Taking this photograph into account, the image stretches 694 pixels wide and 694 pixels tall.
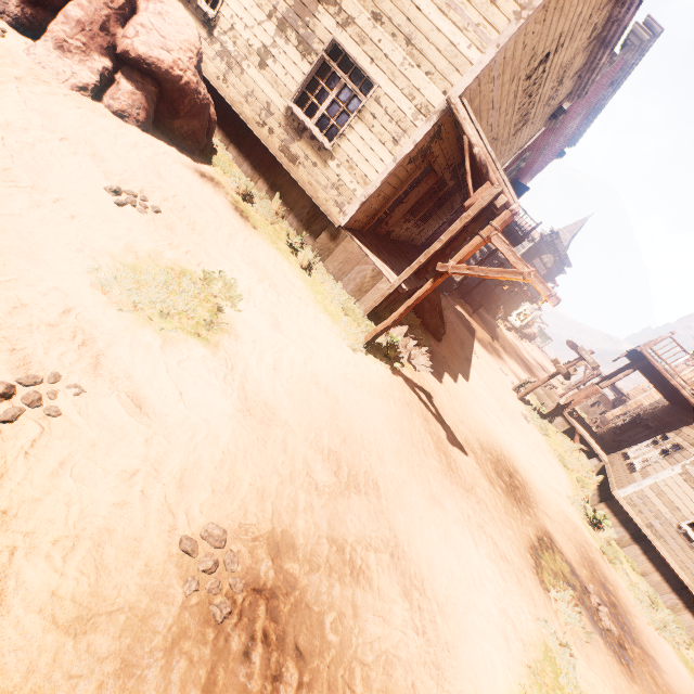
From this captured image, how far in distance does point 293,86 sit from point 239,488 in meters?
8.11

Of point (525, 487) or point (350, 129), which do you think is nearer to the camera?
point (350, 129)

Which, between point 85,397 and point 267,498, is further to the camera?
point 267,498

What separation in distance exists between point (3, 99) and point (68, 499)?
4.95 meters

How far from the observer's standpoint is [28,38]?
17.7 feet

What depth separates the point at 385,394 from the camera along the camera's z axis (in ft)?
20.5

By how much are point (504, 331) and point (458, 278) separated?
1561cm

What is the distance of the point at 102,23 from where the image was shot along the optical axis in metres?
5.43

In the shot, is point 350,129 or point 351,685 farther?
point 350,129

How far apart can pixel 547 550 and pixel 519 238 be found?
16.7 m

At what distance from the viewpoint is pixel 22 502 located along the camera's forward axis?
1995 mm

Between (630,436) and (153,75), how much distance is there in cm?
2231

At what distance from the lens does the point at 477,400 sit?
10352 mm

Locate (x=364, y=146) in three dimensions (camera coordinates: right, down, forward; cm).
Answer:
(37, -414, 718)

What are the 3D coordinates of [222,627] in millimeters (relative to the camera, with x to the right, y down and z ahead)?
(-829, 1871, 2316)

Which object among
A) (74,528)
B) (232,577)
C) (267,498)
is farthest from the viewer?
(267,498)

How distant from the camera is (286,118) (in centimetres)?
764

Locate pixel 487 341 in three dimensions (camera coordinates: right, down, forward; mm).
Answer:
(8043, -342, 19875)

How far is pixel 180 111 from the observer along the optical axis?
637 centimetres

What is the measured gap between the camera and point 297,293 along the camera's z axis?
20.7 feet

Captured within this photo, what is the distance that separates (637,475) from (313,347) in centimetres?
1252

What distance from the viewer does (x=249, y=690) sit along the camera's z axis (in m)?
2.20

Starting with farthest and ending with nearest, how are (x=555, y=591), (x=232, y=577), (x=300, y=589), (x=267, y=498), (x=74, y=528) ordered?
(x=555, y=591)
(x=267, y=498)
(x=300, y=589)
(x=232, y=577)
(x=74, y=528)
